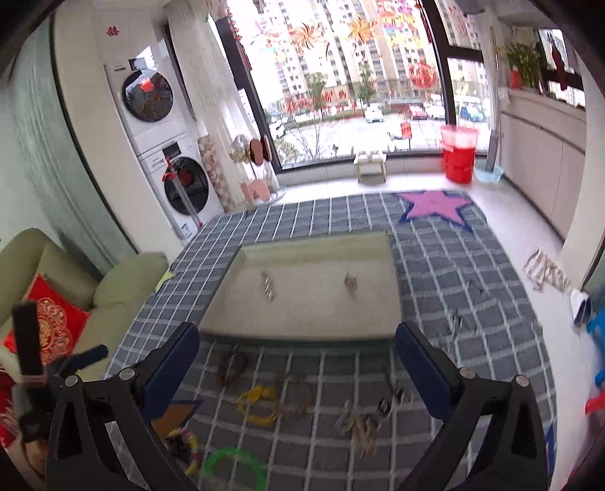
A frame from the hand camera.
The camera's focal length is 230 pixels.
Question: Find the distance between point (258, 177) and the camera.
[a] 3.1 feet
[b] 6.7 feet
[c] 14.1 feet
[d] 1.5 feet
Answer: b

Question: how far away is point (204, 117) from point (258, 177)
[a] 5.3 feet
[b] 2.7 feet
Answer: b

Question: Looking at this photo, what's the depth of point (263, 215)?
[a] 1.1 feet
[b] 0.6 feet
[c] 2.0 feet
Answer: c

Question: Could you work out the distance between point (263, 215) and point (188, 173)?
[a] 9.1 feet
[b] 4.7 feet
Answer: b

